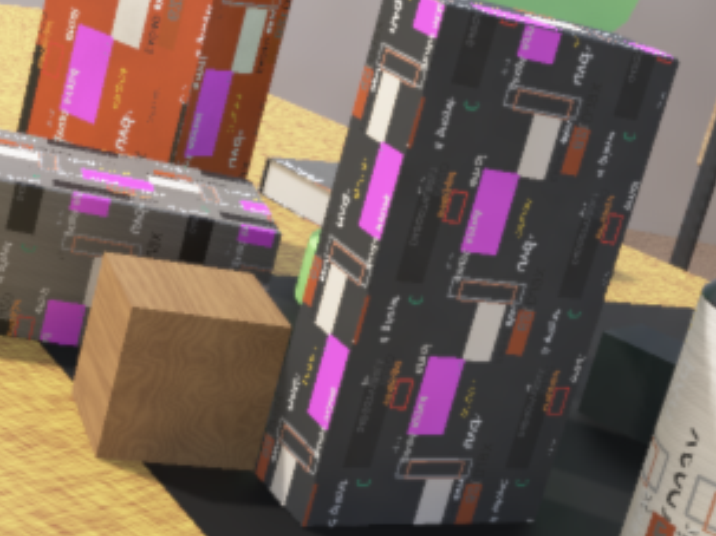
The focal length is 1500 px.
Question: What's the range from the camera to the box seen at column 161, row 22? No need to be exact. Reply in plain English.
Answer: Estimated at 28 in.

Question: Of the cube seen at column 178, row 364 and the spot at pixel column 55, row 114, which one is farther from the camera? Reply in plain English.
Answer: The spot at pixel column 55, row 114 is the more distant one.

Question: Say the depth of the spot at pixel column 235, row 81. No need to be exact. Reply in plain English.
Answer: Approximately 29 in.

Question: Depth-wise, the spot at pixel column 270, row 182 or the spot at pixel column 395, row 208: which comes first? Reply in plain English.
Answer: the spot at pixel column 395, row 208

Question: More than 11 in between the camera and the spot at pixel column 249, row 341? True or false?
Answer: true

